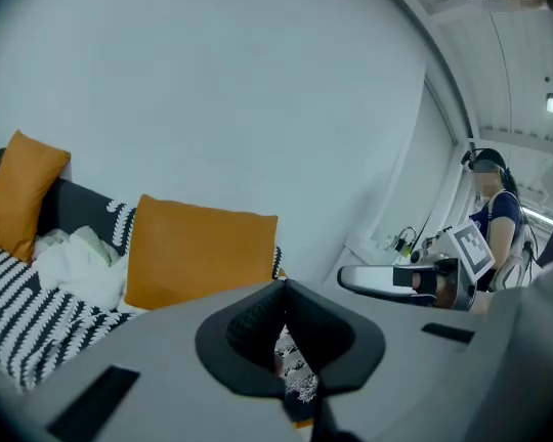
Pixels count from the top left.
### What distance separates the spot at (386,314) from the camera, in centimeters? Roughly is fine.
approximately 6 cm

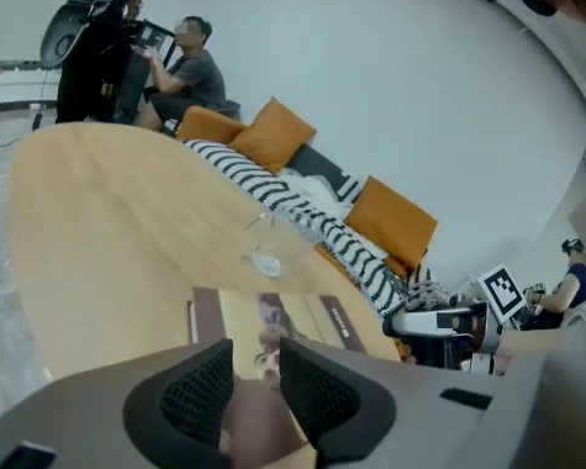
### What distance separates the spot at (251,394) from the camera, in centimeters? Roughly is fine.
approximately 12 cm

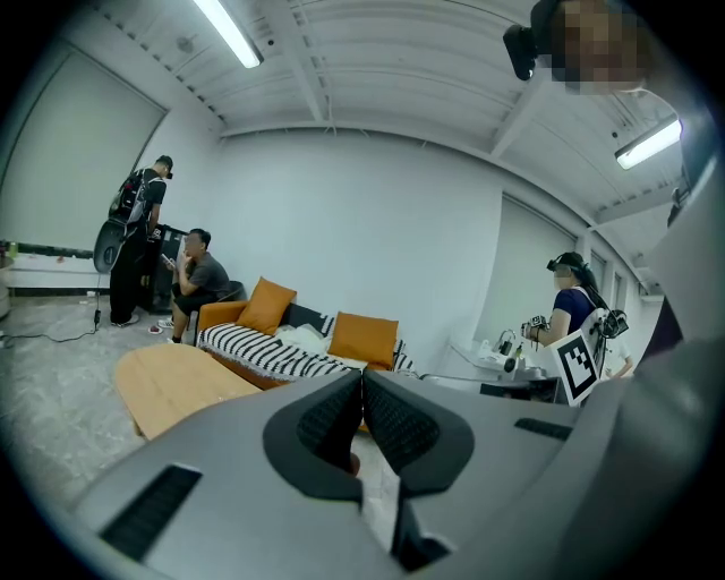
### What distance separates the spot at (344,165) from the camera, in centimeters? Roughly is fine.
approximately 170 cm

